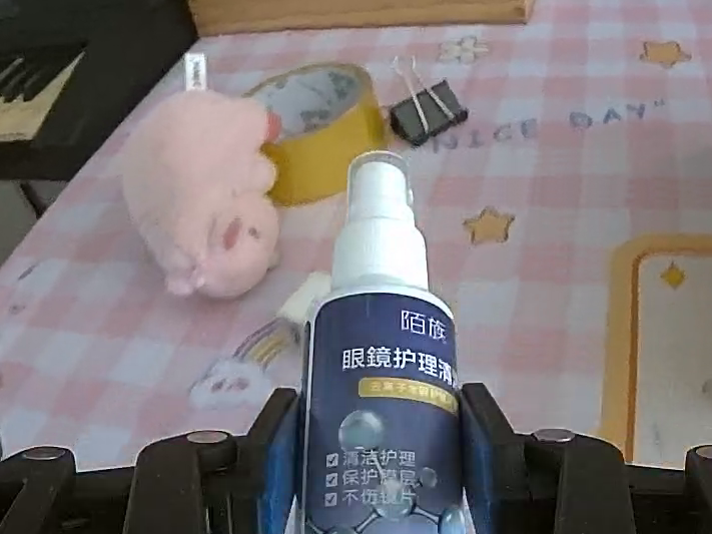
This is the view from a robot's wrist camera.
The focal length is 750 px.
Q1. Someone wants to drag the black binder clip to the pink plush pig. Do they drag it right or left in the picture?
A1. left

Q2. Quick one: the pink plush pig narrower than 10 cm? Answer yes or no.
A2. Yes

Q3. which direction does the pink plush pig need to be dragged to reach the yellow tape roll, right or left?
A3. right

